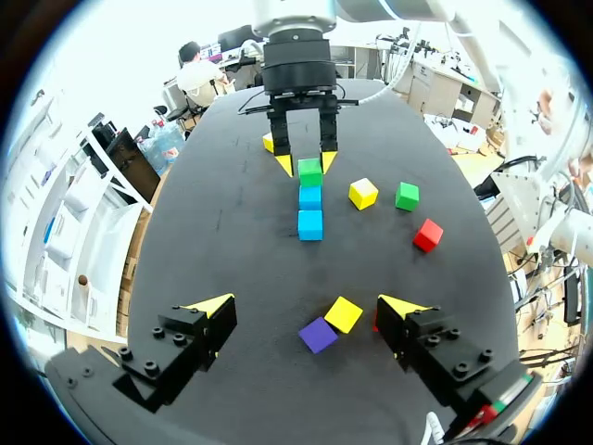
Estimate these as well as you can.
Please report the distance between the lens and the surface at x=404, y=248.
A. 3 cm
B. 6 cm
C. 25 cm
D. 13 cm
C.
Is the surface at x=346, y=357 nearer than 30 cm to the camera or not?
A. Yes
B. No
A.
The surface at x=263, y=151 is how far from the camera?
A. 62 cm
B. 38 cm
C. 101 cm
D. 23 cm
B.
